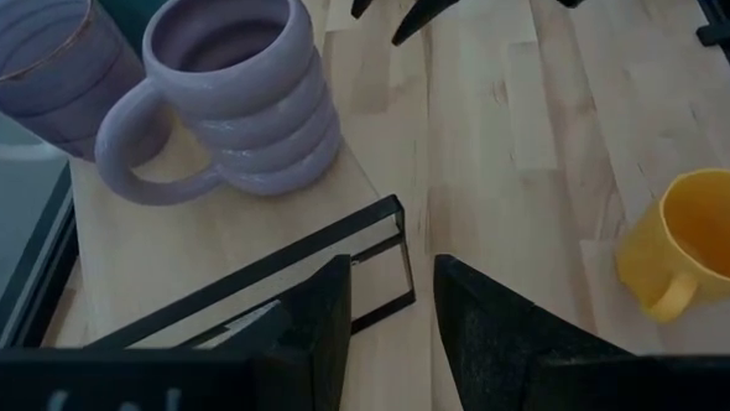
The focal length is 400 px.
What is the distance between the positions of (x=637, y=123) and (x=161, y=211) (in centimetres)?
46.2

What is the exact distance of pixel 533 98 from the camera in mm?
456

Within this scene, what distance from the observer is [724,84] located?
1.419ft

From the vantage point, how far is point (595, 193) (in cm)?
39.2

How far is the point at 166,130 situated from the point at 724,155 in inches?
20.10

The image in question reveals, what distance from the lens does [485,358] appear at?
7.5 centimetres

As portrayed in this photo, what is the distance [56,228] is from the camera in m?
0.433

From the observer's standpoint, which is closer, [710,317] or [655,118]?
[710,317]

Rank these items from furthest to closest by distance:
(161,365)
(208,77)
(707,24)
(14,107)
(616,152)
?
(707,24)
(616,152)
(14,107)
(208,77)
(161,365)

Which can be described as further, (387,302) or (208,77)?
(387,302)

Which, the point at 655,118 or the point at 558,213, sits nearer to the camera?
the point at 558,213

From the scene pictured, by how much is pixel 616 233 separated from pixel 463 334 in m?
0.357

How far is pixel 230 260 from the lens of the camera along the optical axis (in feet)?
0.774

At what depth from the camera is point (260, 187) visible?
9.22 inches

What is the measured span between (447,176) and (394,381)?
0.683 ft

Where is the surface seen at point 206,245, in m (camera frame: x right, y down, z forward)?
(-0.097, 0.024, 0.243)

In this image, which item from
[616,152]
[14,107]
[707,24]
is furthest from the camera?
[707,24]

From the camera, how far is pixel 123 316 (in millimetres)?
226

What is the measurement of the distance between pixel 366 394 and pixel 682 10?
1.896ft

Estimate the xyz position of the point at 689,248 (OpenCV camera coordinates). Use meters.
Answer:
(0.282, 0.037, 0.346)

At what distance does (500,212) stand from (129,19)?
0.369m

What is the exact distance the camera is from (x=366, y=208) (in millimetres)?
213

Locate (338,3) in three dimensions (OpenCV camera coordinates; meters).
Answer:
(-0.039, -0.296, 0.583)
